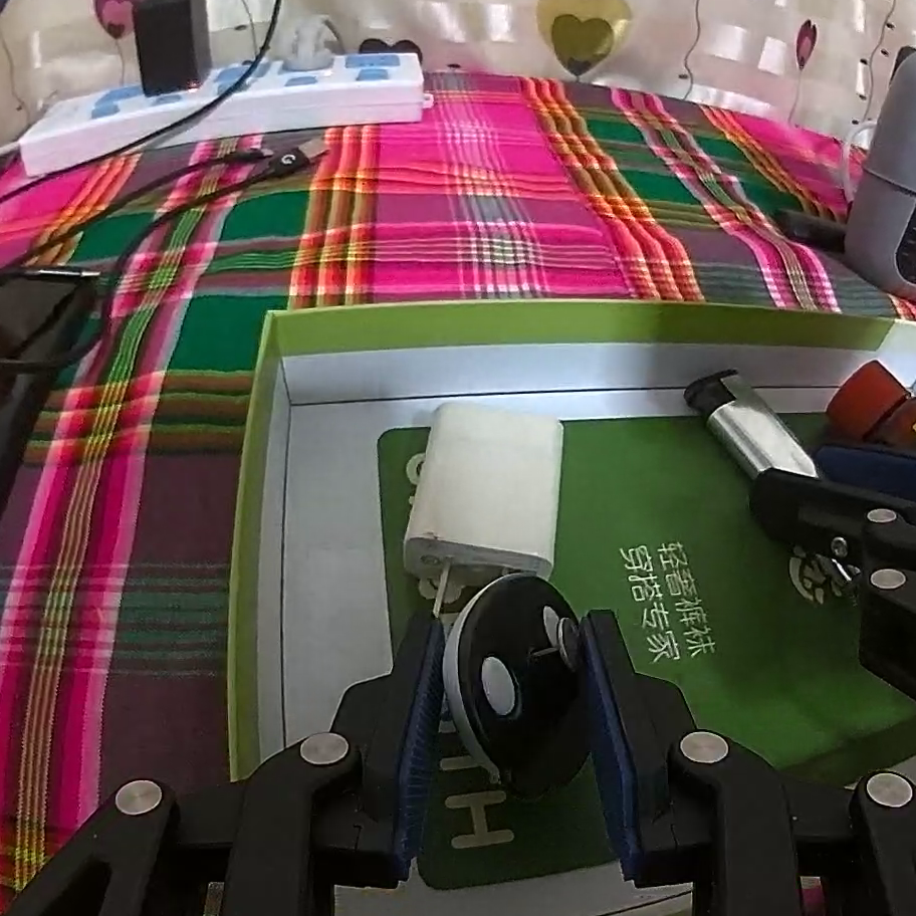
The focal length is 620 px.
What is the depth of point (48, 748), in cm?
10.3
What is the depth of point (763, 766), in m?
0.069
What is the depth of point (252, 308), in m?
0.194
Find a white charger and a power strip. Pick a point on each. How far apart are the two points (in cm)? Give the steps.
White charger: pixel (492, 465), depth ≈ 14.0 cm
Power strip: pixel (358, 89), depth ≈ 28.8 cm
Gap in the image plane ≈ 22.3 cm
Depth gap = 28.8 - 14.0 = 14.8 cm
Straight-line distance = √(gap in the image plane² + depth gap²) = √(22.3² + 14.8²) = 26.8 cm
